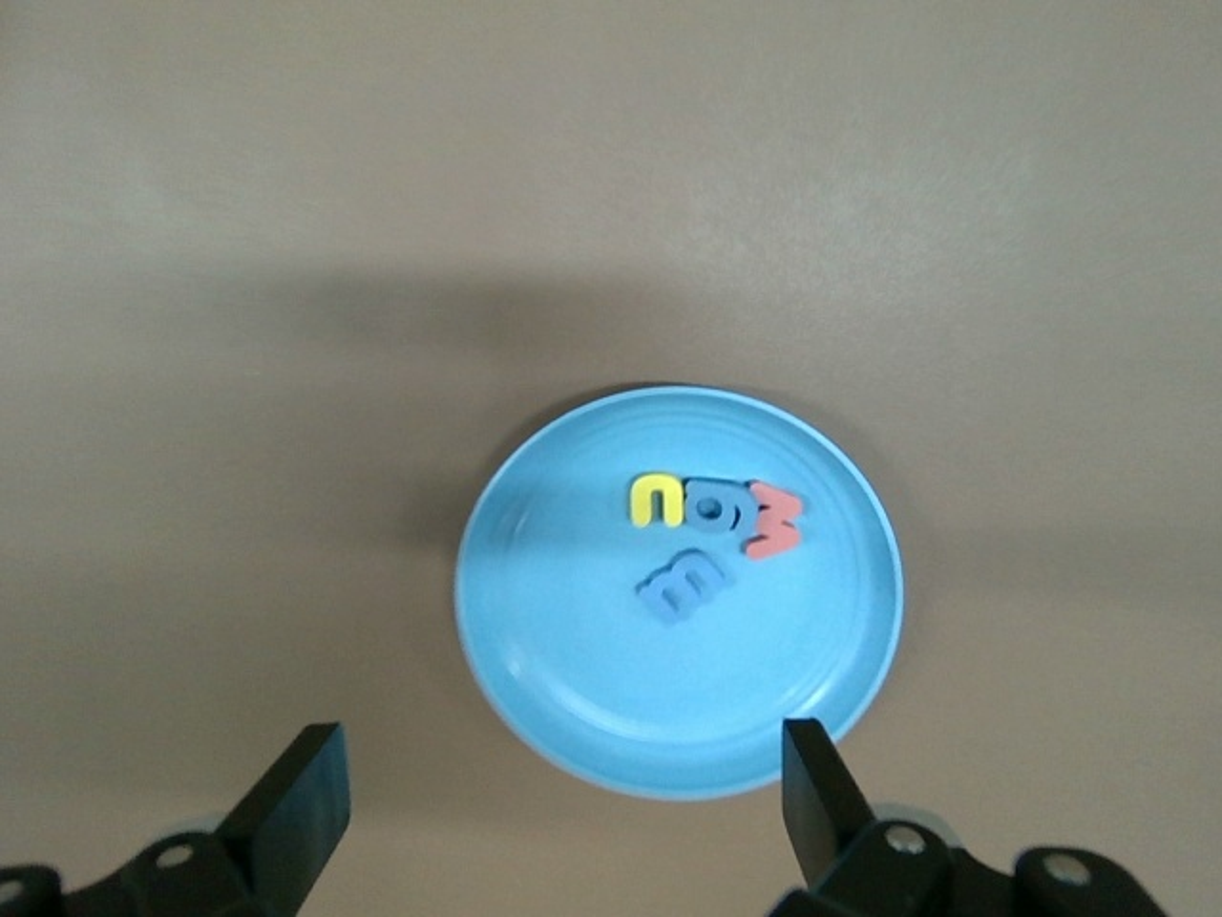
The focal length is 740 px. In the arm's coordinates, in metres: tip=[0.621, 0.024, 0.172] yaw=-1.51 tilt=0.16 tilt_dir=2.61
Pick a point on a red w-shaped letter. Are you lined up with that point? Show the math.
Red w-shaped letter: pixel (778, 535)
Spot straight below the gripper: (622, 495)
Error right in the picture ≈ 0.070 m
Error up in the picture ≈ -0.016 m
Picture right, in the arm's axes = (cos(yaw), sin(yaw)) = (cos(-1.51), sin(-1.51)) = (0.061, -0.998)
Picture up, in the arm's axes = (-sin(yaw), cos(yaw)) = (0.998, 0.061)
Move = error right × picture right + error up × picture up = 0.070 × (0.061, -0.998) + (-0.016) × (0.998, 0.061) = (-0.012, -0.071) m
New position = tip + move = (0.621, 0.024) + (-0.012, -0.071) = (0.609, -0.047) m
Distance to move = √((-0.012)² + (-0.071)²) = 0.072 m
Lined up (within 0.02 m)? 0.072 ≥ 0.02, so no
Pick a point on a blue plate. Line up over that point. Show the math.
Blue plate: pixel (655, 686)
Spot straight below the gripper: (622, 495)
Error right in the picture ≈ 0.015 m
Error up in the picture ≈ -0.096 m
Picture right, in the arm's axes = (cos(yaw), sin(yaw)) = (cos(-1.51), sin(-1.51)) = (0.061, -0.998)
Picture up, in the arm's axes = (-sin(yaw), cos(yaw)) = (0.998, 0.061)
Move = error right × picture right + error up × picture up = 0.015 × (0.061, -0.998) + (-0.096) × (0.998, 0.061) = (-0.095, -0.021) m
New position = tip + move = (0.621, 0.024) + (-0.095, -0.021) = (0.526, 0.003) m
Distance to move = √((-0.095)² + (-0.021)²) = 0.097 m
Lined up to begin with (within 0.02 m)? 0.097 ≥ 0.02, so no
